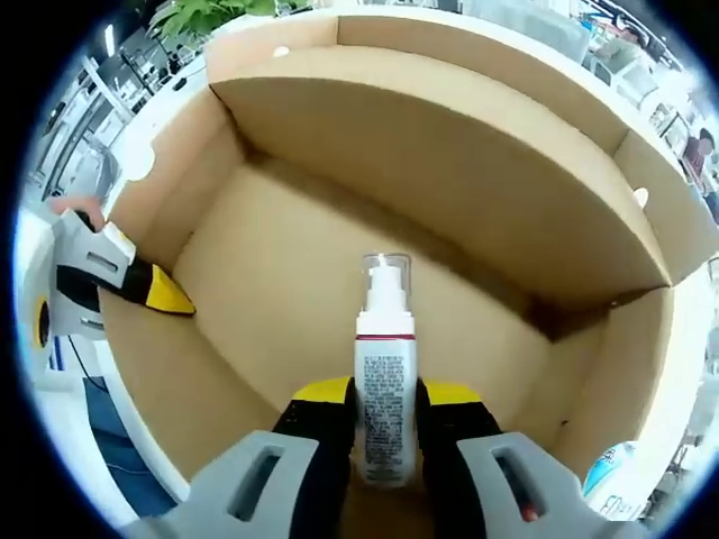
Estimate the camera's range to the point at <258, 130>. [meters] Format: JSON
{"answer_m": 0.14}
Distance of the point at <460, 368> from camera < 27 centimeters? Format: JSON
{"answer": true}
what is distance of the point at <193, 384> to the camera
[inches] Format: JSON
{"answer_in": 3}
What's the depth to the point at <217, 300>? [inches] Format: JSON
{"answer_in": 6}
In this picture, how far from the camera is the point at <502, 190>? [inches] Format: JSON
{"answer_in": 3}
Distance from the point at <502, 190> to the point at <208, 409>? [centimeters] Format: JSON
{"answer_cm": 16}
